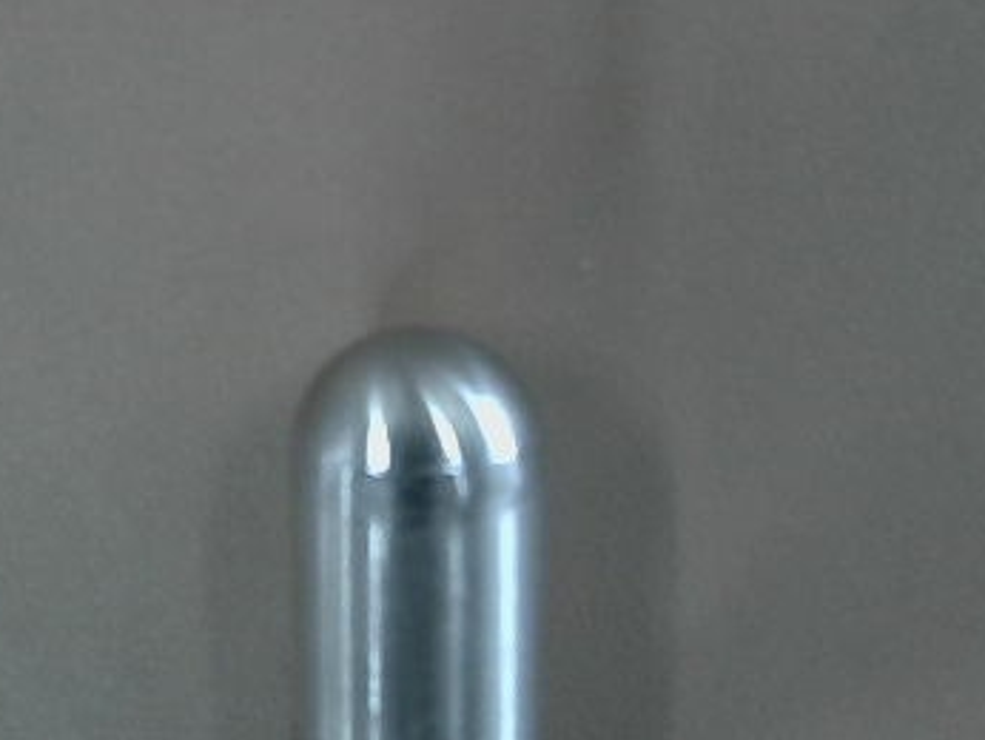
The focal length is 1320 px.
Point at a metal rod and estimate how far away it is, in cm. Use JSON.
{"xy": [414, 436], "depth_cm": 13.3}
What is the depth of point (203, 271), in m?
0.140
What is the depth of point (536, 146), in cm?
13.5
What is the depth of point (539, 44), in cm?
13.2
